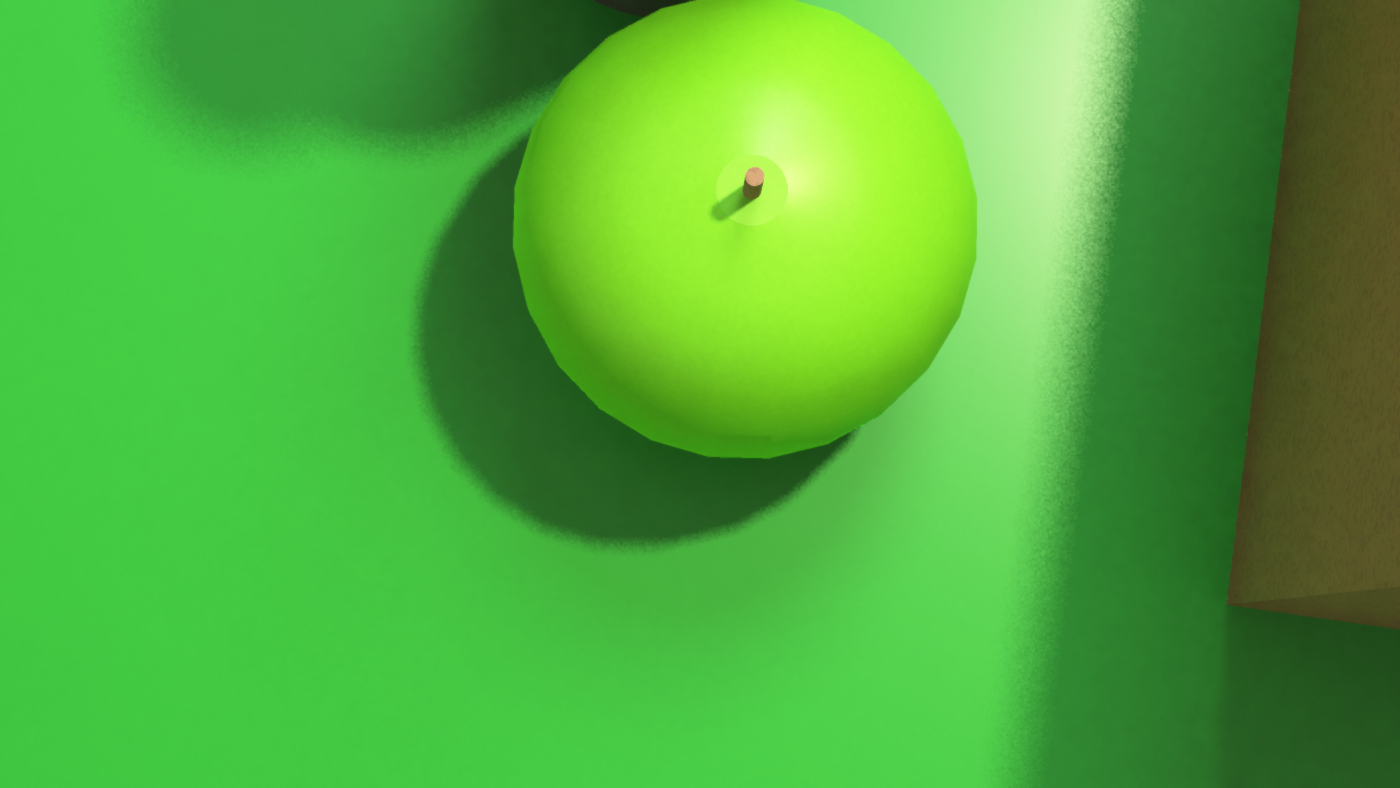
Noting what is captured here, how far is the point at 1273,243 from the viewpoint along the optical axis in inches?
16.51

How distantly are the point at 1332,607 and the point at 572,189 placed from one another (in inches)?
4.78

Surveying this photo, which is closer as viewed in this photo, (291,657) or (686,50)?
(686,50)

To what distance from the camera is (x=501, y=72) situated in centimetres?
42.2

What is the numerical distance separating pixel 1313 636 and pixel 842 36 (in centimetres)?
12.1

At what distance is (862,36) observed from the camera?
377mm

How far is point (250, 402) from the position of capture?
1.367 ft

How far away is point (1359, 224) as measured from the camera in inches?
14.36

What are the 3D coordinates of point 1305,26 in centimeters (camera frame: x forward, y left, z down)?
(41.9, -9.3, -5.6)

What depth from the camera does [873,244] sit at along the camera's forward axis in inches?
14.28

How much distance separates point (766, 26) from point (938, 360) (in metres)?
0.072

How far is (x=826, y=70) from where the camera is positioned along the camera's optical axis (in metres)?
0.366

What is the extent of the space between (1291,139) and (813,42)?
0.089 meters

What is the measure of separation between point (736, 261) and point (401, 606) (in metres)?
0.089

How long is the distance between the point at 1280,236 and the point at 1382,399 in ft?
0.261

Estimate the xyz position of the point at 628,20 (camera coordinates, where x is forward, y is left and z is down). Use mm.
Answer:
(423, 11, -58)

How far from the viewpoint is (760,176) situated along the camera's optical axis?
34.9 centimetres

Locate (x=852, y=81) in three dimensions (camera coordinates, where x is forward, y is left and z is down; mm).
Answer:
(367, -21, -42)

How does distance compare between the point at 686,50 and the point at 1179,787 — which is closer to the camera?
the point at 686,50

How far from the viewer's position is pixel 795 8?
0.377 metres
